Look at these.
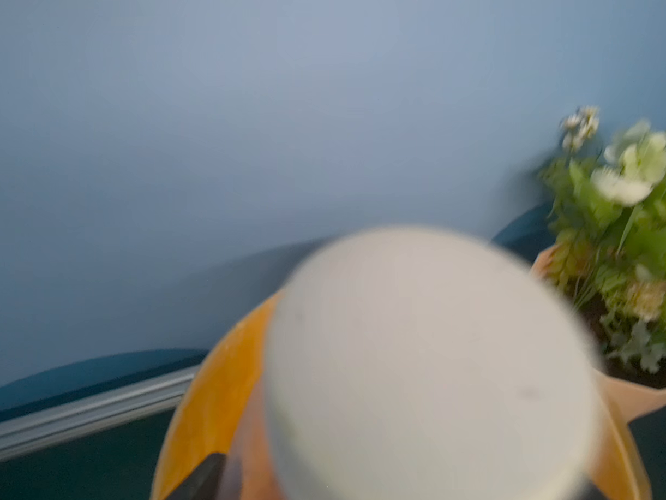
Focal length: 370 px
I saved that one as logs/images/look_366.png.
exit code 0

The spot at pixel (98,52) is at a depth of 25.0 cm.
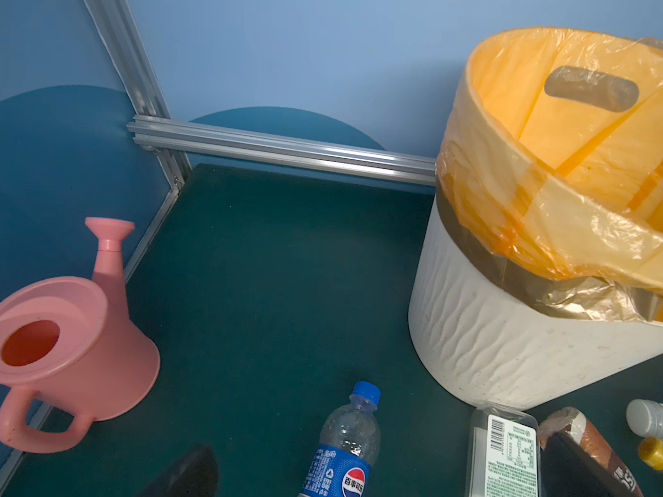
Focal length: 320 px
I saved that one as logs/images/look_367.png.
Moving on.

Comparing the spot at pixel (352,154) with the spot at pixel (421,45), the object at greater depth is the spot at pixel (352,154).
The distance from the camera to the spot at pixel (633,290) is 16.0 cm.
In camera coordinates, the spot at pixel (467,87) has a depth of 20.6 cm.
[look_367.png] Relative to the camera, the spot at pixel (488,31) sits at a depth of 38.2 cm.
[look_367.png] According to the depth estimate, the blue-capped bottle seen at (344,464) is 28.5 cm from the camera.
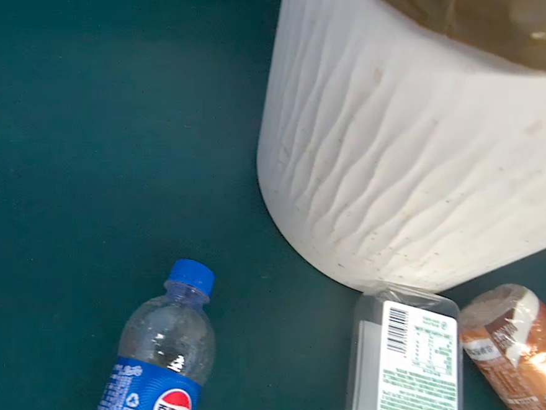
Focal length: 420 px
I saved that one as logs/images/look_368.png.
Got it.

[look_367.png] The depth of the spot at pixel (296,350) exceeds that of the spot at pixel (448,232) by 15.4 cm.
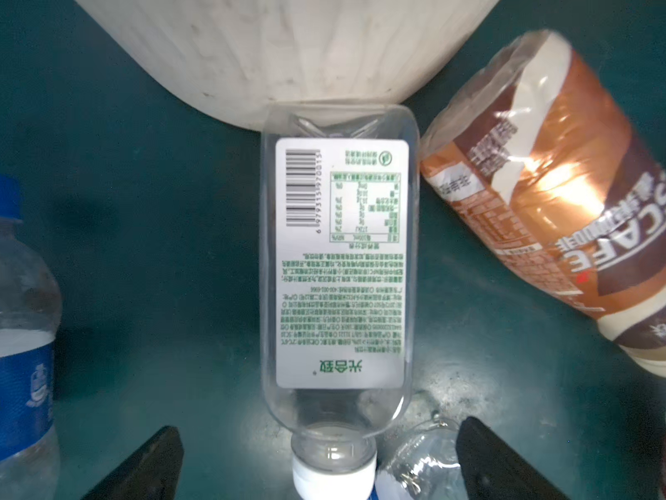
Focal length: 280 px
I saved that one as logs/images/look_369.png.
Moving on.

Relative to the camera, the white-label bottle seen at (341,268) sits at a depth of 11.1 cm.
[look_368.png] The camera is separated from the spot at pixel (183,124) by 37.1 cm.
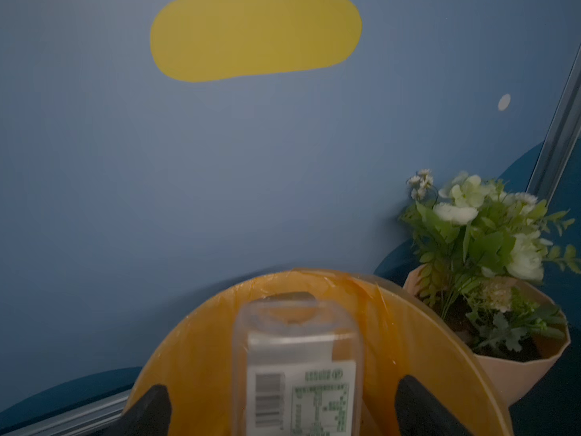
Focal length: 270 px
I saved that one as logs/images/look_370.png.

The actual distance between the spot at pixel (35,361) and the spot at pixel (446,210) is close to 60.4 cm.
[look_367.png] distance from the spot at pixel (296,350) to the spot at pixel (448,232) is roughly 24.4 cm
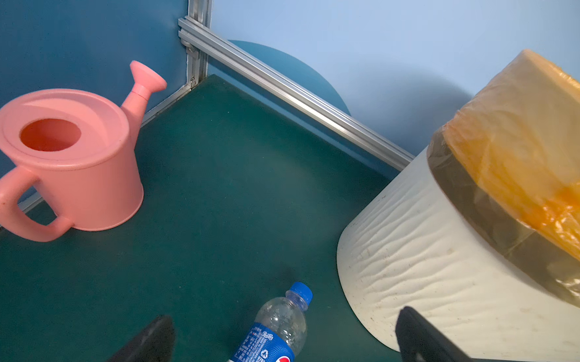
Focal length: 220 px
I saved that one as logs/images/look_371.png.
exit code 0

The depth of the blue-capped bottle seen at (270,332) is 22.1 cm.
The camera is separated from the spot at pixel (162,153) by 34.6 cm.
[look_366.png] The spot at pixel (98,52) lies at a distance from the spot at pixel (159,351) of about 31.4 cm.
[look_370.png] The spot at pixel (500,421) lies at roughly 16.4 cm from the camera.
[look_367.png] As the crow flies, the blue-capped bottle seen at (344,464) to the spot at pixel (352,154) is 37.9 cm.
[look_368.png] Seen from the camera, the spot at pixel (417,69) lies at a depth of 16.8 cm.
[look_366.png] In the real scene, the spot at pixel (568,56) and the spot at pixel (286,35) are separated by 27.5 cm, point to point.
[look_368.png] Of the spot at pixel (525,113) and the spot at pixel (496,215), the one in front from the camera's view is the spot at pixel (525,113).
